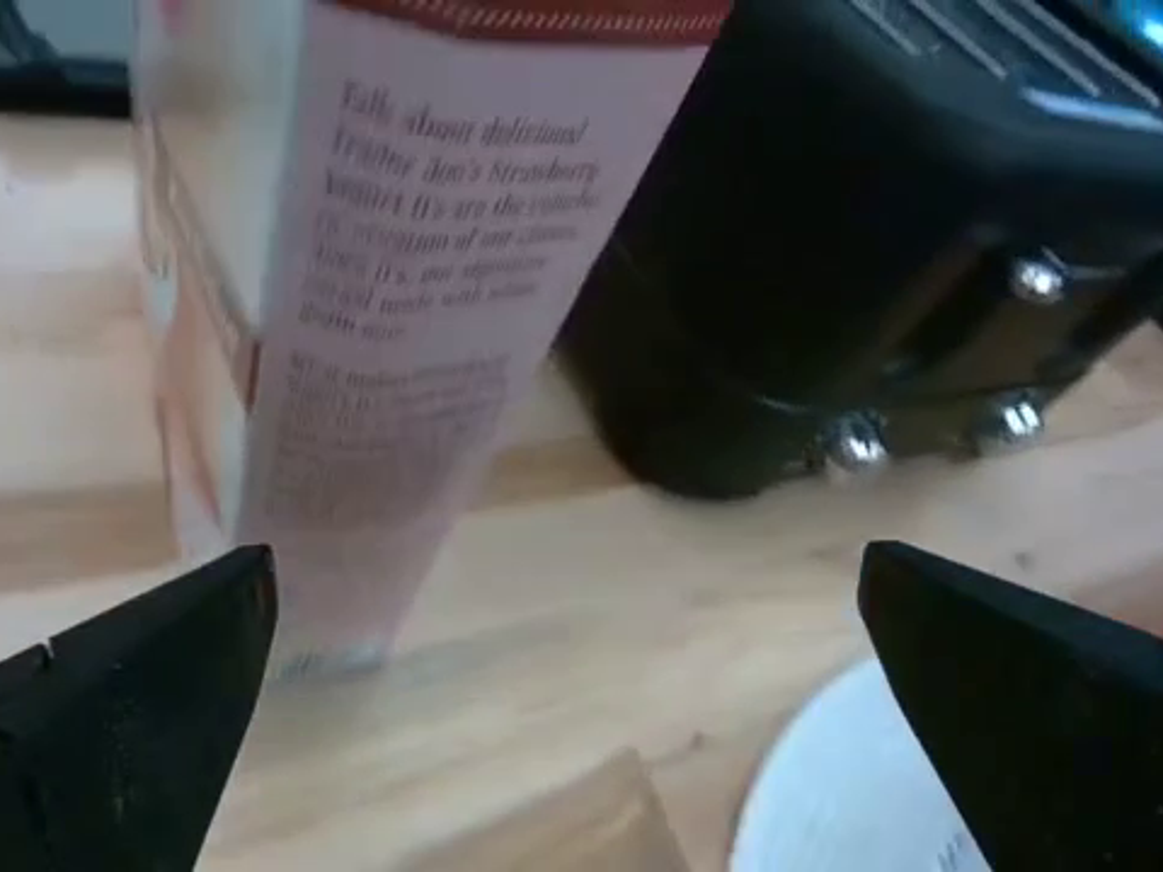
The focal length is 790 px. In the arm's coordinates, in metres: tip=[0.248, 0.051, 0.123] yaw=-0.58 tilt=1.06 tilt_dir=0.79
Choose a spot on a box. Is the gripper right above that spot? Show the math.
Box: at (430, 279)
Going straight down, the gripper lands at: (354, 835)
Offset right in the picture: about -0.026 m, after correcting for the viewing angle (in raw pixels, the point is right of the landing spot)
Offset up in the picture: about 0.037 m
Picture right, in the arm's axes = (cos(yaw), sin(yaw)) = (cos(-0.58), sin(-0.58)) = (0.836, -0.548)
Picture up, in the arm's axes = (-sin(yaw), cos(yaw)) = (0.548, 0.836)
Move = offset right * picture right + offset up * picture up = -0.026 * (0.836, -0.548) + 0.037 * (0.548, 0.836) = (-0.001, 0.045) m
Target = tip + move = (0.248, 0.051) + (-0.001, 0.045) = (0.247, 0.096) m
Distance to move = sqrt((-0.001)^2 + 0.045^2) = 0.045 m
Lined up (within 0.02 m)? 0.045 >= 0.02, so no
